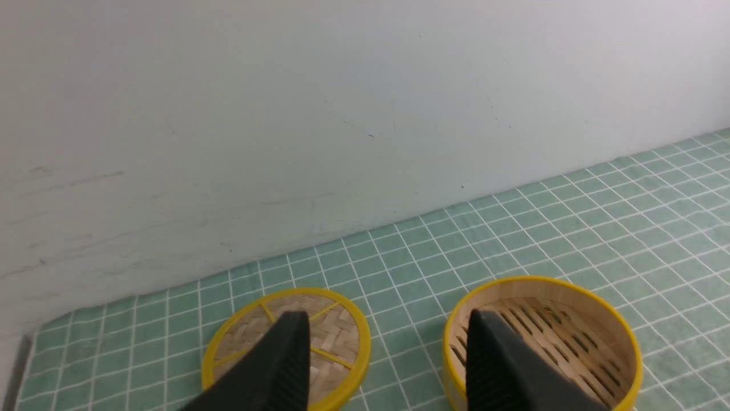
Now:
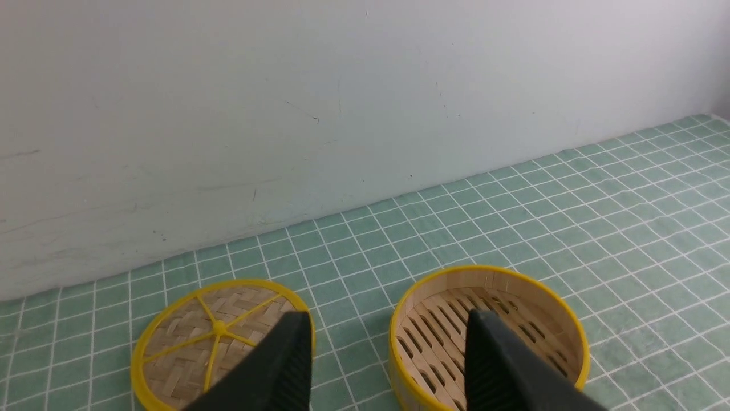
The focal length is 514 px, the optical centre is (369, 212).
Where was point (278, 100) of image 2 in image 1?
[334, 119]
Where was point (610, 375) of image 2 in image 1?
[664, 386]
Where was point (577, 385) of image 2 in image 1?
[629, 394]
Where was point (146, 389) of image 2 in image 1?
hidden
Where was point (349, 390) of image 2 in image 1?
[404, 395]
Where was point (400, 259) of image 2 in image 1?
[452, 269]
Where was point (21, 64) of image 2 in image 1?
[108, 96]
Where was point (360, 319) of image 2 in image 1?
[414, 327]
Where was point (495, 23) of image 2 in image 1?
[544, 36]
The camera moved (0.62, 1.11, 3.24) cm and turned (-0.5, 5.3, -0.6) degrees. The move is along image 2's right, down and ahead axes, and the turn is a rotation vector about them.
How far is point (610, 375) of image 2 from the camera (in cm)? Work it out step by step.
Same point in image 1: (664, 386)
Lens distortion: small
Corrected for the turn = (664, 386) rotated by (0.5, -5.3, 0.6) degrees = (601, 376)
Disparity in x = 601 - 610 = -9 px, too small to triangulate
Depth by eye ≈ 62.7 cm
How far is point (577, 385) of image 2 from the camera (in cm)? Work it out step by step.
Same point in image 1: (629, 394)
Lens distortion: small
Corrected for the turn = (629, 394) rotated by (0.5, -5.3, 0.6) degrees = (569, 384)
Disparity in x = 569 - 577 = -8 px, too small to triangulate
Depth by eye ≈ 53.4 cm
